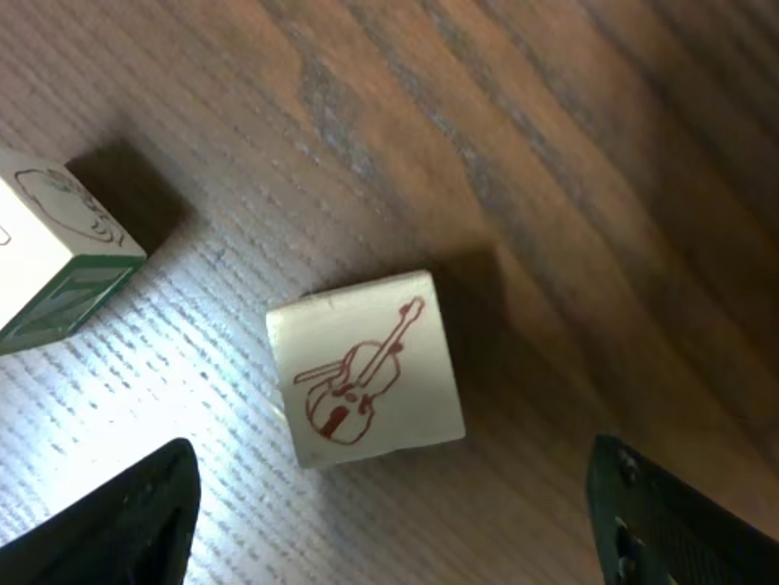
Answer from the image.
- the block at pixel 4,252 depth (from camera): 94 millimetres.
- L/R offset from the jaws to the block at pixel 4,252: 68 millimetres left.
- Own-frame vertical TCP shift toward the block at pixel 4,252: Up.
